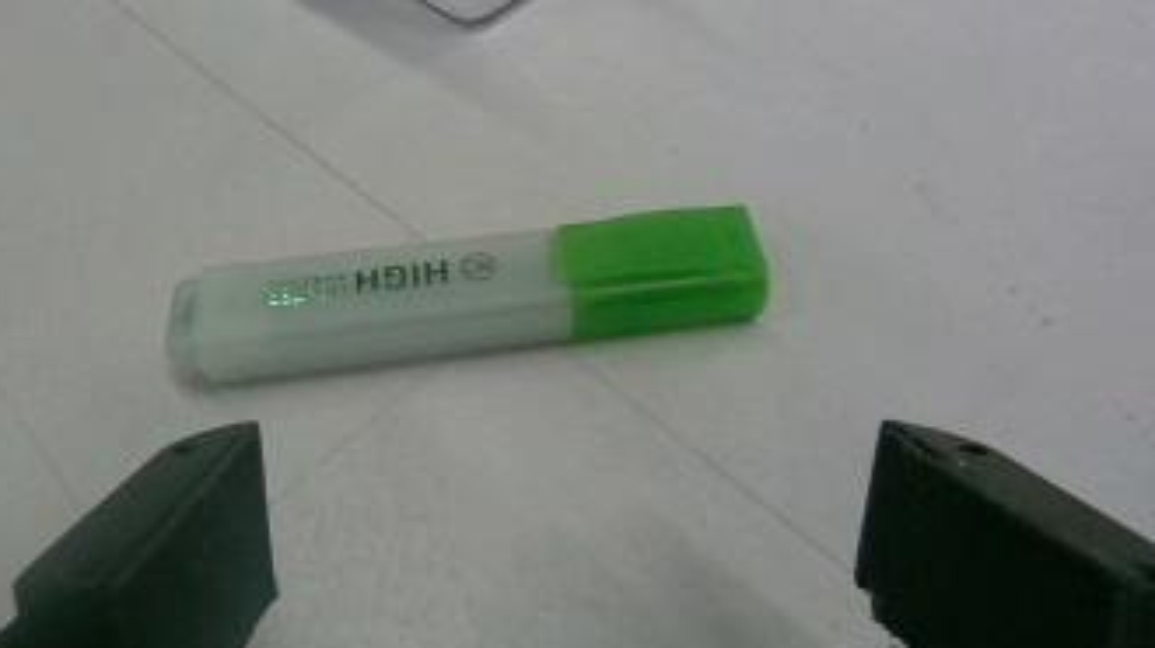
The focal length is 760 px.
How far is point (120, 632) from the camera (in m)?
0.063
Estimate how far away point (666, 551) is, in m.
0.136
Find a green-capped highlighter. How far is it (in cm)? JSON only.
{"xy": [663, 271], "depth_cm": 15.1}
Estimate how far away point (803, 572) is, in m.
0.132
